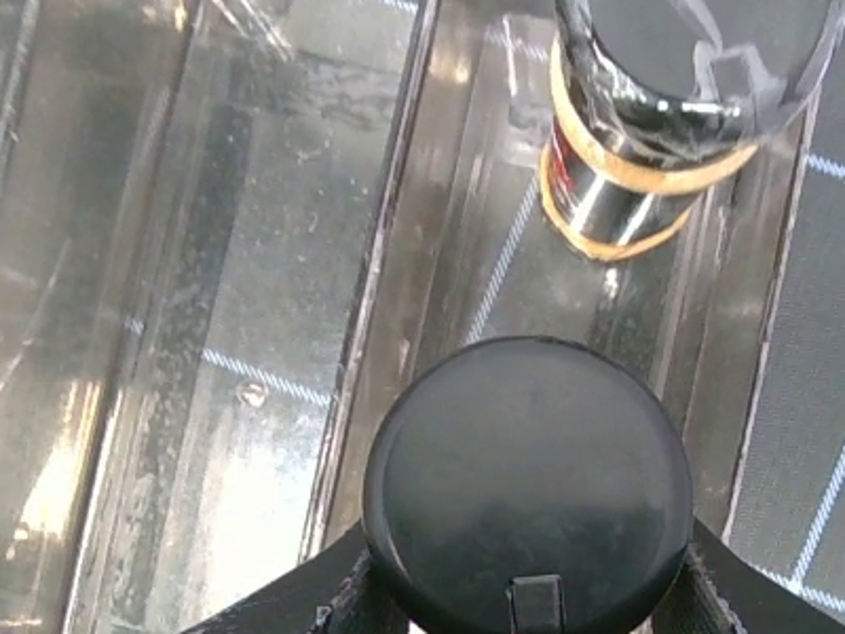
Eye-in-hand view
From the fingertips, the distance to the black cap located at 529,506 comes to 5.0 centimetres.
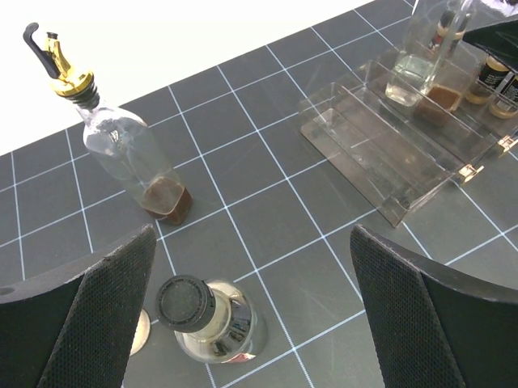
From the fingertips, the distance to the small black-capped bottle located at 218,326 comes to 9.8 centimetres.
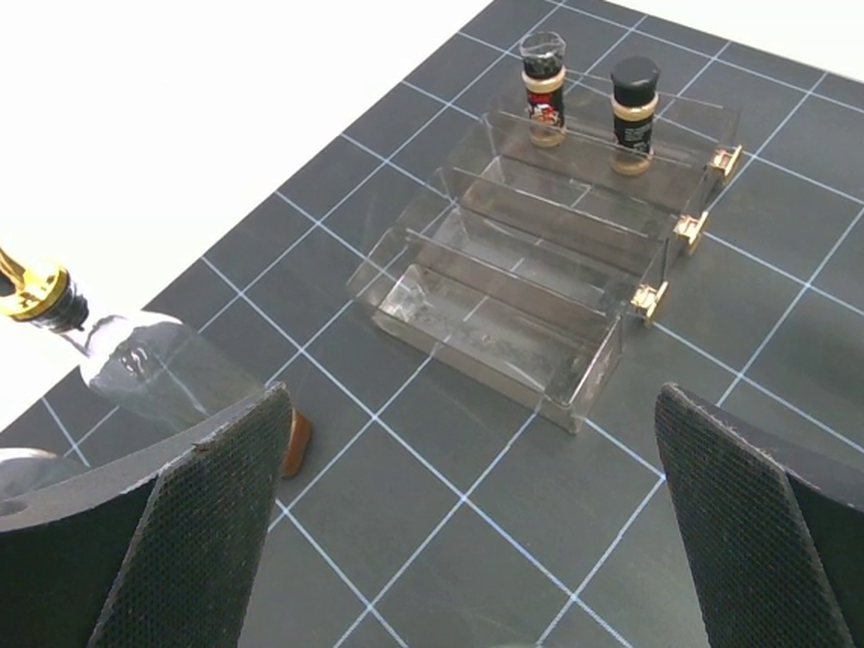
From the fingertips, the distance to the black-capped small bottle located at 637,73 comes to 44.4 centimetres.
